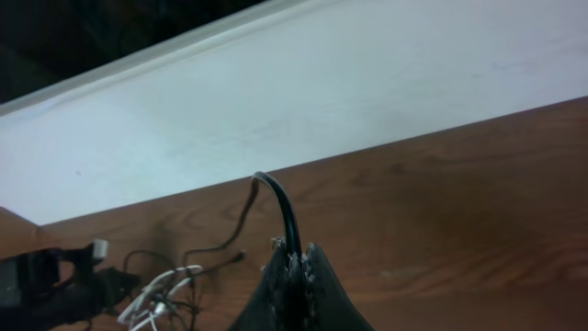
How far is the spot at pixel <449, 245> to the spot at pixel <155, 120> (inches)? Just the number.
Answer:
25.4
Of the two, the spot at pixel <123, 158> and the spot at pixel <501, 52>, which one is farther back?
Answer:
spot at pixel <123, 158>
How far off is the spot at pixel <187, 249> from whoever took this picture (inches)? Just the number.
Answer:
28.2
